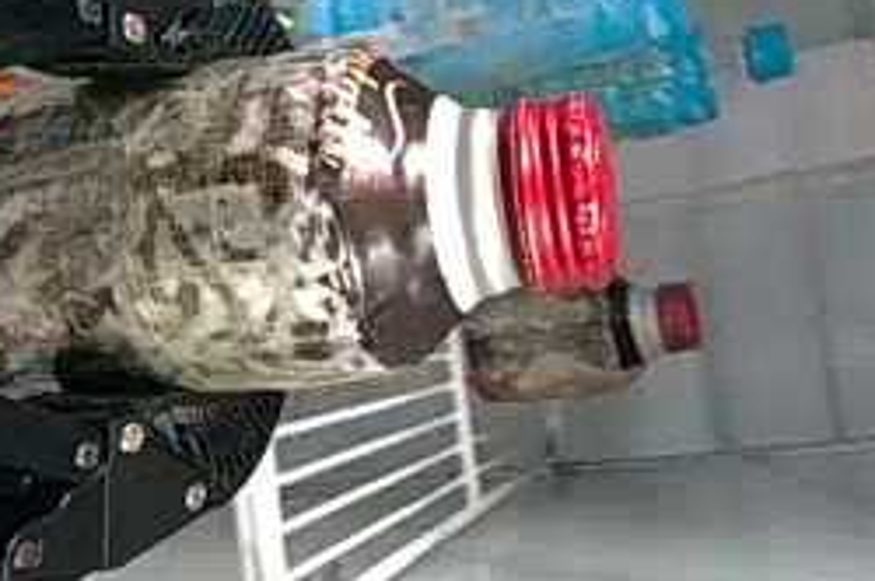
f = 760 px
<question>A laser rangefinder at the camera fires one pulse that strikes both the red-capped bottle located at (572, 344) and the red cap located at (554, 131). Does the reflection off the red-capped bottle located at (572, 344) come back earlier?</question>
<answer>No</answer>
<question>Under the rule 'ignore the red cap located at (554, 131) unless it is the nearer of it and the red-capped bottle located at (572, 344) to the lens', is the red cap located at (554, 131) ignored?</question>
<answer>No</answer>
